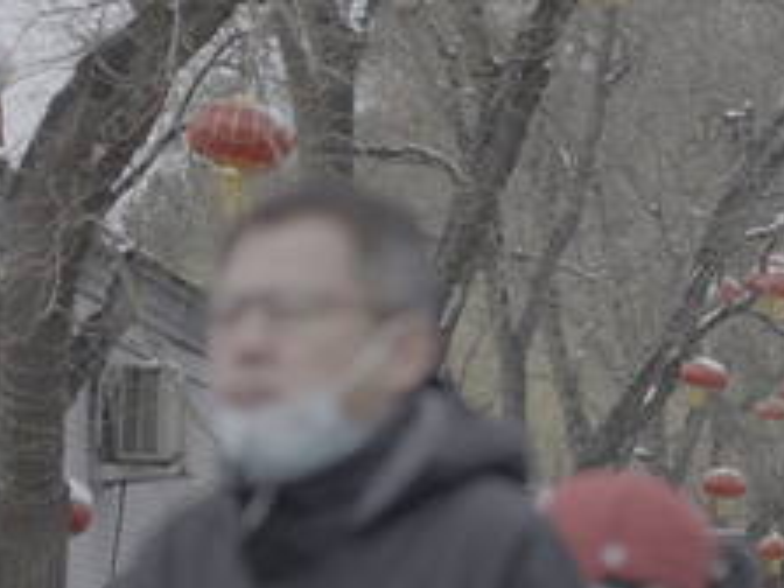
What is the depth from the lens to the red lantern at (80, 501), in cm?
2003.9
